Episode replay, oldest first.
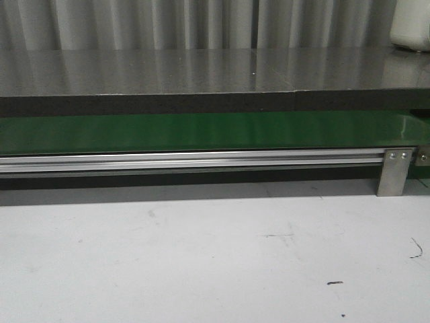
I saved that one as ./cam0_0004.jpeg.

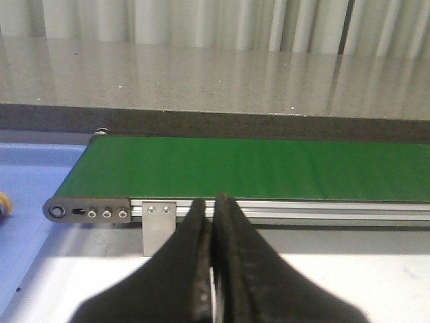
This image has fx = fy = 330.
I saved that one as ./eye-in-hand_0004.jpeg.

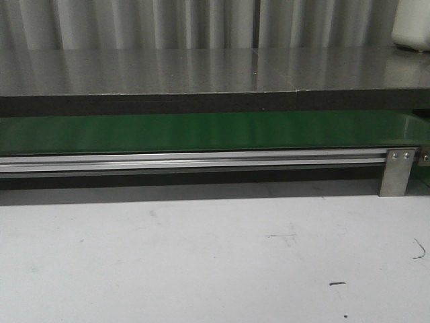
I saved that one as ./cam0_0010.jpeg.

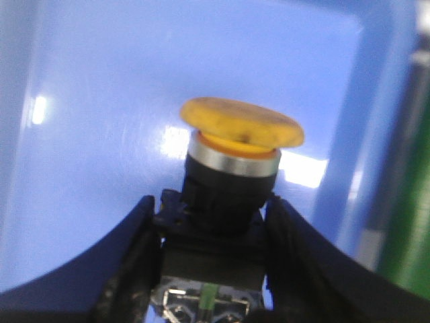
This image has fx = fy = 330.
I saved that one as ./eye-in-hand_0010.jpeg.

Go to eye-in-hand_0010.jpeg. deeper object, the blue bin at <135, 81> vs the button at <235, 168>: the blue bin
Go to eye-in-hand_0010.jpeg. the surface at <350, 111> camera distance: 21 cm
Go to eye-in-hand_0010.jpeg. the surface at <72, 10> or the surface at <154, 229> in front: the surface at <154, 229>
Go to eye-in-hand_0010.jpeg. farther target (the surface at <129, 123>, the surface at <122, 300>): the surface at <129, 123>
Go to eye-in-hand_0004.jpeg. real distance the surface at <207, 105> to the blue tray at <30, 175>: 28 cm
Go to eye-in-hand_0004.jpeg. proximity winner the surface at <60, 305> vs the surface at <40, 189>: the surface at <60, 305>
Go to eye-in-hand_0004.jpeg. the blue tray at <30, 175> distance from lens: 48 cm
